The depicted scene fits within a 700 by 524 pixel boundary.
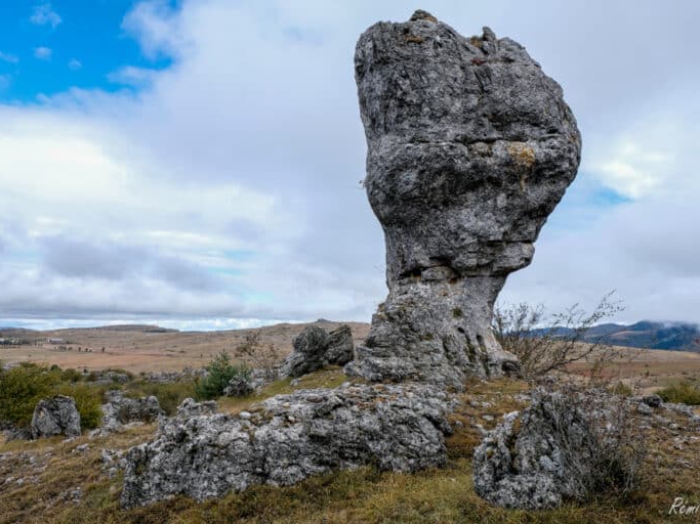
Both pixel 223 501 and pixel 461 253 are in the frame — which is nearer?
pixel 223 501

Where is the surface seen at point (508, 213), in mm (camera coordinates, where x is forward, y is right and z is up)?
(18840, 7059, 2162)

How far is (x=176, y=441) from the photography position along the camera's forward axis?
9.67m

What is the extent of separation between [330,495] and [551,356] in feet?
59.6

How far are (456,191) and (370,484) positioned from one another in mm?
12944

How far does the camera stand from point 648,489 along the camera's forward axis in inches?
292

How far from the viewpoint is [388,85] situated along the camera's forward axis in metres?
18.8

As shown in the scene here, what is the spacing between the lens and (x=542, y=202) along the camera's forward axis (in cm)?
1888

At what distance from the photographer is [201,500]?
8.75m

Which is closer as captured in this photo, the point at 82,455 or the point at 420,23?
the point at 82,455

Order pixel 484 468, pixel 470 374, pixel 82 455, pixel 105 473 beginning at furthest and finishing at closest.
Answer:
pixel 470 374
pixel 82 455
pixel 105 473
pixel 484 468

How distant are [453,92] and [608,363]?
42.1 feet

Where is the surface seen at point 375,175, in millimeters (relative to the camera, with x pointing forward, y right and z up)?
(18985, 1155, 3856)

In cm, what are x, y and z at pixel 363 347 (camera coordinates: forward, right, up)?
(1724, 55, -345)

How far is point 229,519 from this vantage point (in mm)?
8166

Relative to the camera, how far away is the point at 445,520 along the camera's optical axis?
703cm

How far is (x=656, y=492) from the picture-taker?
741 centimetres

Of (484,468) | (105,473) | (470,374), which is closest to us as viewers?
(484,468)

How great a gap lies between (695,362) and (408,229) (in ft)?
198

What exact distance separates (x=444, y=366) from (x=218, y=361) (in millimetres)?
15442

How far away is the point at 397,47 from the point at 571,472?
17.5 metres

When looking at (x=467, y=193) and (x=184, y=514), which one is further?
(x=467, y=193)

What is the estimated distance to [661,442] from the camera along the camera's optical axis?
10.8 meters
